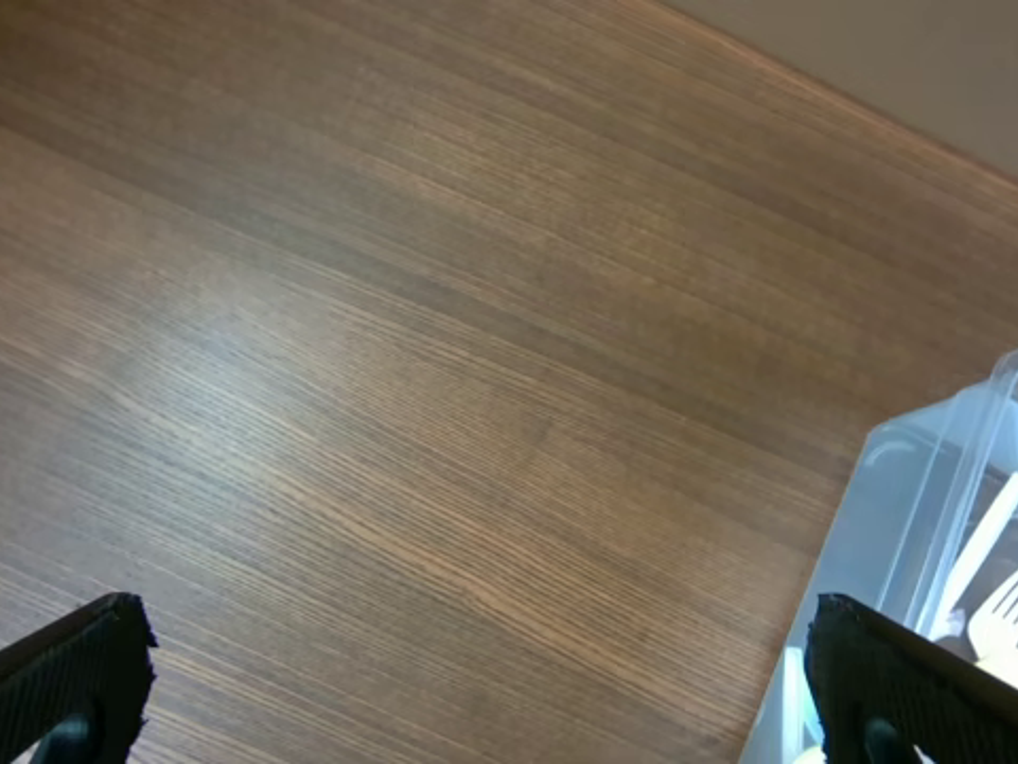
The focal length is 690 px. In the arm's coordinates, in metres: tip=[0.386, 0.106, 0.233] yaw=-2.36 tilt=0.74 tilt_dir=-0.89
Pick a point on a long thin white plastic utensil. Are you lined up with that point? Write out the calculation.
Long thin white plastic utensil: at (993, 523)
Where the gripper would land, going straight down: (430, 594)
Offset right in the picture ≈ 0.292 m
Offset up in the picture ≈ 0.039 m
Picture right, in the arm's axes = (cos(yaw), sin(yaw)) = (cos(-2.36), sin(-2.36)) = (-0.710, -0.704)
Picture up, in the arm's axes = (-sin(yaw), cos(yaw)) = (0.704, -0.710)
Move = offset right × picture right + offset up × picture up = 0.292 × (-0.710, -0.704) + 0.039 × (0.704, -0.710) = (-0.180, -0.233) m
Goal = tip + move = (0.386, 0.106) + (-0.180, -0.233) = (0.206, -0.127) m
Distance to move = √((-0.180)² + (-0.233)²) = 0.294 m
Lined up (within 0.02 m)? 0.294 ≥ 0.02, so no
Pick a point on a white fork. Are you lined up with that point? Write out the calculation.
White fork: at (1002, 618)
Where the gripper would land, going straight down: (430, 594)
Offset right in the picture ≈ 0.292 m
Offset up in the picture ≈ -0.009 m
Picture right, in the arm's axes = (cos(yaw), sin(yaw)) = (cos(-2.36), sin(-2.36)) = (-0.710, -0.704)
Picture up, in the arm's axes = (-sin(yaw), cos(yaw)) = (0.704, -0.710)
Move = offset right × picture right + offset up × picture up = 0.292 × (-0.710, -0.704) + (-0.009) × (0.704, -0.710) = (-0.214, -0.199) m
Goal = tip + move = (0.386, 0.106) + (-0.214, -0.199) = (0.172, -0.093) m
Distance to move = √((-0.214)² + (-0.199)²) = 0.292 m
Lined up (within 0.02 m)? 0.292 ≥ 0.02, so no
